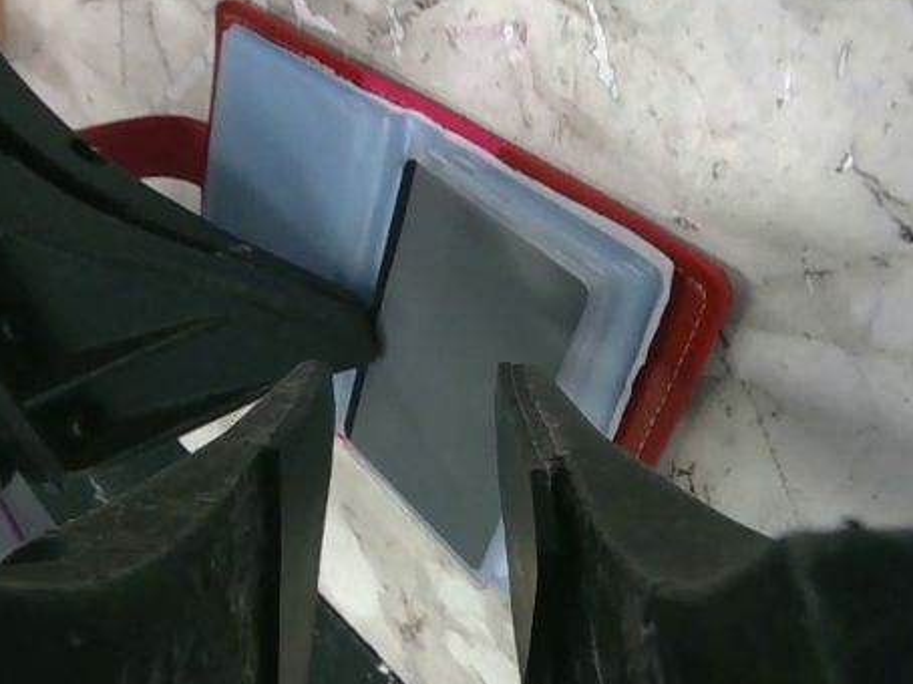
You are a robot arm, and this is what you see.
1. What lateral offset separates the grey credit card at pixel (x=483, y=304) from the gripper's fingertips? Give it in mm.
right 13
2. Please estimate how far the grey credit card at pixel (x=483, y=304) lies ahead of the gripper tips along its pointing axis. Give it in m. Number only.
0.034
